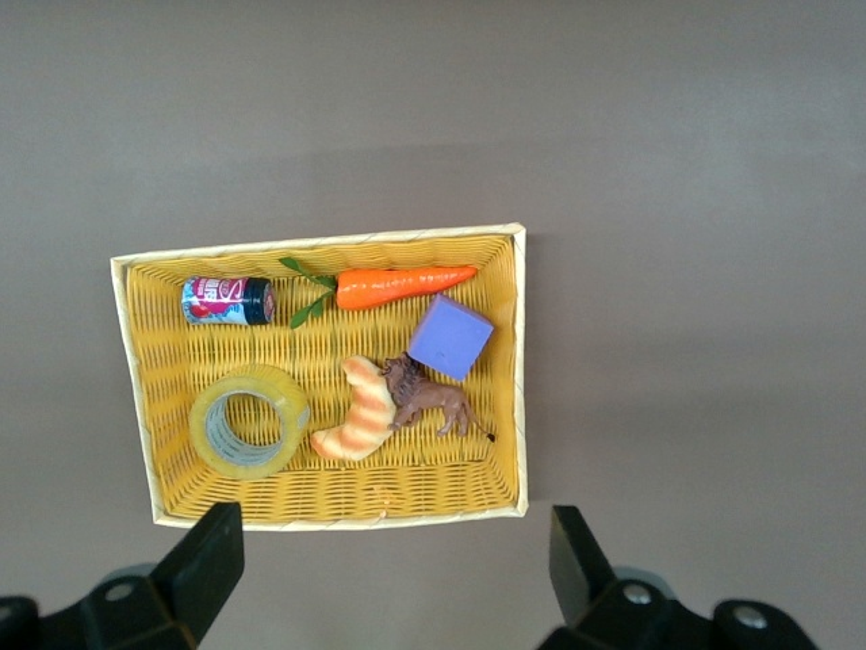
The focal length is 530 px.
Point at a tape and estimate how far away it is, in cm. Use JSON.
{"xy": [238, 459], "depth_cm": 54.8}
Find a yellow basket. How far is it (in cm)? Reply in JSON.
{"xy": [425, 477], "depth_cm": 56.9}
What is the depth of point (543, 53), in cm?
51.7
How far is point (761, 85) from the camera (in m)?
0.520
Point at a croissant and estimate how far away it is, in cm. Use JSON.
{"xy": [361, 434], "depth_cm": 54.4}
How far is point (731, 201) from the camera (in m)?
0.538
